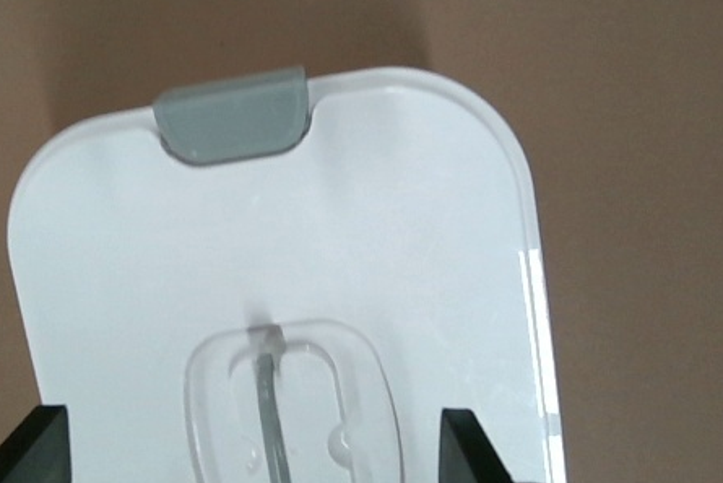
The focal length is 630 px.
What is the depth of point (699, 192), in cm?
38.6
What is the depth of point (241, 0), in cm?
39.7
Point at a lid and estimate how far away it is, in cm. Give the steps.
Position in the image: (286, 269)
Endpoints: (34, 367), (545, 303)
Size in pixels = √((545 - 34)² + (367 - 303)²) = 515 px
Real size ≈ 22.9 cm
Depth = focal length · real size / size in pixels = 630 · 22.9 / 515 = 28.0 cm
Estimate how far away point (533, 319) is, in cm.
26.6
